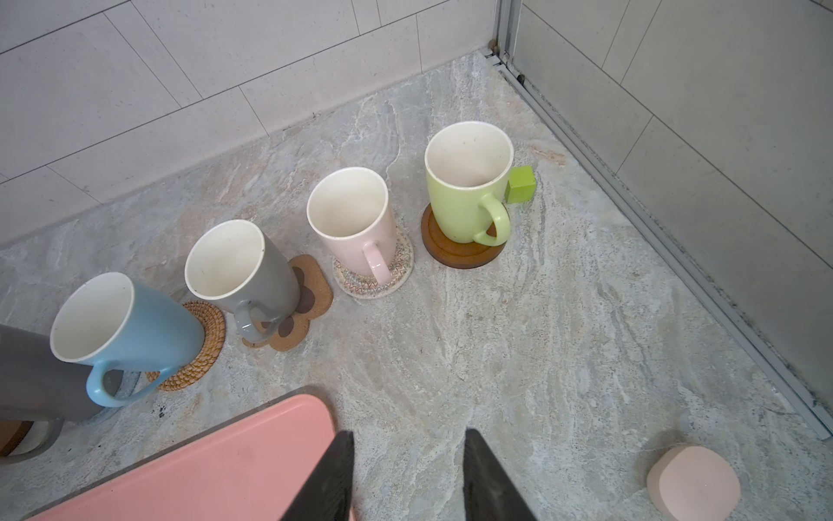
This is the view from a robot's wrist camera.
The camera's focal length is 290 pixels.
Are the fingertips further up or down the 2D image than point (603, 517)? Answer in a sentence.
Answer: In the 2D image, the fingertips appear further up.
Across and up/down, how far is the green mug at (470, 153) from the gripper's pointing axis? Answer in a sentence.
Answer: The sideways and vertical offset from the gripper's axis to the green mug at (470, 153) is 0.069m right and 0.058m up.
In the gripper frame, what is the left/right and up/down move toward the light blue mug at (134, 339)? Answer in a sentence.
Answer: Aligning the claw with the light blue mug at (134, 339) in the end effector's frame takes 0.257m left and 0.085m down.
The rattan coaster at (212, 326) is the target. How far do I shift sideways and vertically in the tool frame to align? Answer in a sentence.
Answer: Aligning the claw with the rattan coaster at (212, 326) in the end effector's frame takes 0.247m left and 0.131m down.
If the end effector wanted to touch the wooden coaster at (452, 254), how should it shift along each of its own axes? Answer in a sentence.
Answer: In the end effector's own frame, reaching the wooden coaster at (452, 254) takes a move of 0.056m right, 0.048m down and 0.266m forward.
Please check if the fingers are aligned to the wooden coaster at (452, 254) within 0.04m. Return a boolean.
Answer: false
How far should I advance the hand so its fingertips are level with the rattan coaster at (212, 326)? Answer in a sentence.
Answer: The gripper's remaining advance to be level with the rattan coaster at (212, 326) is 0.243m.
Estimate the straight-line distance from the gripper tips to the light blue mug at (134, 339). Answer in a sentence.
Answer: Measured from the fingertips, the light blue mug at (134, 339) is 0.314m away.
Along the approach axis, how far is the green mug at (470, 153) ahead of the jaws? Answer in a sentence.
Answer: The fingertips would draw even with the green mug at (470, 153) after a forward move of 0.276m.
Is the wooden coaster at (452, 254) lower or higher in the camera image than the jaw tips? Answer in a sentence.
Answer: The wooden coaster at (452, 254) is higher in the camera image.
